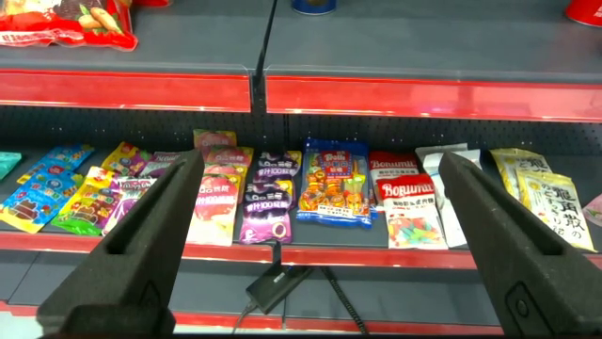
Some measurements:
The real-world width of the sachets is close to 156 mm.
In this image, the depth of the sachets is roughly 709 mm.
